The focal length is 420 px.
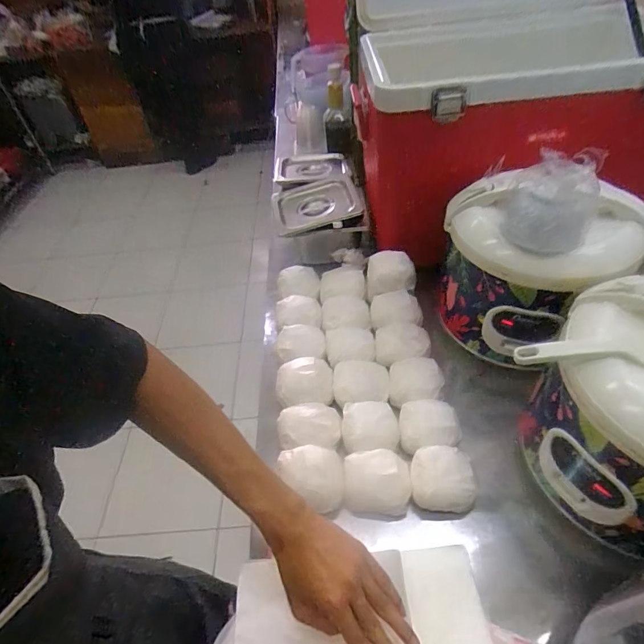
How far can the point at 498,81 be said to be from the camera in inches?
23.24

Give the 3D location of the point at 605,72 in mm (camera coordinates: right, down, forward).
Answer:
(391, -343, 582)

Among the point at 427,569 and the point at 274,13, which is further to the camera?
the point at 274,13

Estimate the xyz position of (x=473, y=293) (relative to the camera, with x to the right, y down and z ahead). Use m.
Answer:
(0.217, -0.040, 0.606)

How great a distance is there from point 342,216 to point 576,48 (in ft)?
1.866

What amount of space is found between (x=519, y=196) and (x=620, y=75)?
0.841 ft

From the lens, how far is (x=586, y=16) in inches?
30.21

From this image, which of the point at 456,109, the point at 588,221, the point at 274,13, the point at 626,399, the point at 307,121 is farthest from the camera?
the point at 274,13

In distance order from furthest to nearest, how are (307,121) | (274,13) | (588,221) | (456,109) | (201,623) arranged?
(274,13), (307,121), (456,109), (588,221), (201,623)

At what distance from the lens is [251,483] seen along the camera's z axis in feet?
1.383

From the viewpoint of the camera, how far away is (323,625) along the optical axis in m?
0.398

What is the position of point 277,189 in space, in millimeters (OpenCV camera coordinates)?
(-94, -282, 900)

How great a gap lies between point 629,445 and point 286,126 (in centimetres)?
130.2

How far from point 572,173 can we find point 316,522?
1.471 ft

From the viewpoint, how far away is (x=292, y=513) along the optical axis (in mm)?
422

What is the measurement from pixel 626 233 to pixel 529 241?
14.8 centimetres

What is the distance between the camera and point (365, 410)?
0.597m

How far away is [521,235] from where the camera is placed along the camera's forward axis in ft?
1.695

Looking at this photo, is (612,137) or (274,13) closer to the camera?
(612,137)

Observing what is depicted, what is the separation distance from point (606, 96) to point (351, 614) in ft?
2.400

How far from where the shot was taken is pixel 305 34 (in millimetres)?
1769

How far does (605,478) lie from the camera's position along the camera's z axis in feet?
1.362

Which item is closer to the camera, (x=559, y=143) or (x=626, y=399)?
(x=626, y=399)
